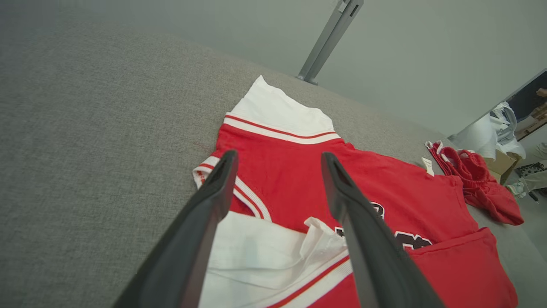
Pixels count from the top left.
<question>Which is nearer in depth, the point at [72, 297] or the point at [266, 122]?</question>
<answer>the point at [72, 297]</answer>
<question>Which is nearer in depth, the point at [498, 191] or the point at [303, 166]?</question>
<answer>the point at [303, 166]</answer>
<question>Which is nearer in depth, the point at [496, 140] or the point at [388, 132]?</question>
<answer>the point at [388, 132]</answer>
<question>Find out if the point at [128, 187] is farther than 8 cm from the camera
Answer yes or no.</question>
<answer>yes</answer>
